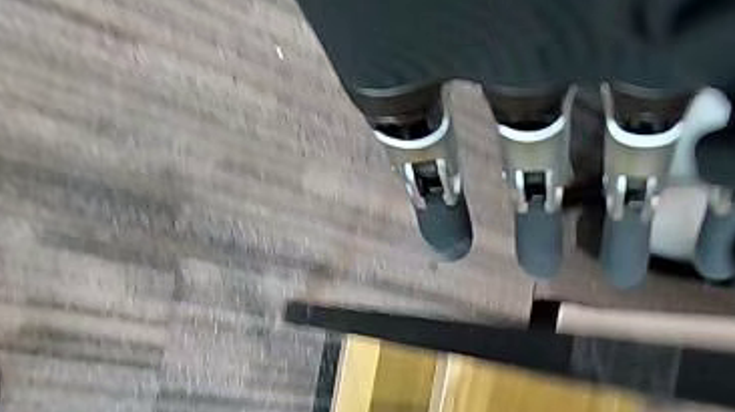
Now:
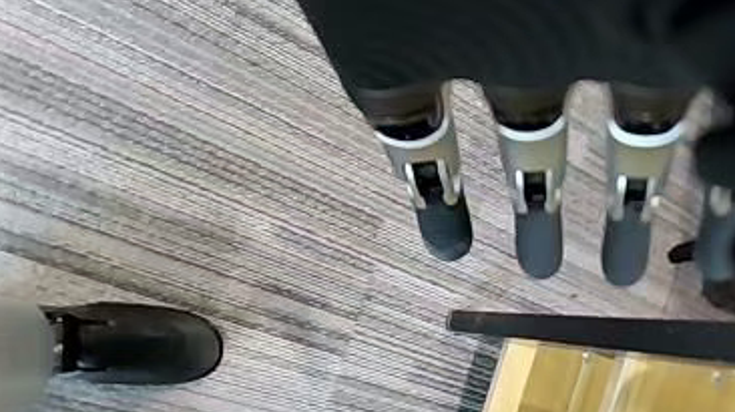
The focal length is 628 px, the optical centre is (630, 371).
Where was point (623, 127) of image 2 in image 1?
on the gripper
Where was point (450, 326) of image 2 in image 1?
[288, 319]
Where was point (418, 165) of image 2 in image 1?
on the gripper
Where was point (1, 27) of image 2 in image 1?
out of view
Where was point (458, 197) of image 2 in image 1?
on the gripper
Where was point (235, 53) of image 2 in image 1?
out of view
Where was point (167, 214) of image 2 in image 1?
out of view
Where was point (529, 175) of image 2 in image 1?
on the gripper
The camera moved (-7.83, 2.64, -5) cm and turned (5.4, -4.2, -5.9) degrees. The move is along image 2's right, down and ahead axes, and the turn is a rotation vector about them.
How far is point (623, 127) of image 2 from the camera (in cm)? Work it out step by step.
In image 1: it moves with the camera, so can't triangulate
Estimated depth: about 13.3 cm
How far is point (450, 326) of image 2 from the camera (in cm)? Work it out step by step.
In image 1: (288, 319)
Lens distortion: small
Without the rotation = (288, 319) rotated by (-5.4, 4.2, 5.9) degrees = (351, 348)
Shift in x = 351 - 450 = -99 px
Pixels from centre = 351 - 630 = -279 px
Depth = (focal length * move right - pixels from centre * move ahead) / shift = (628 * (-7.83) - (-279) * (-5)) / (-99) = (-4917.24 - 1395) / (-99) = -6312.24 / (-99) = 63.8 cm
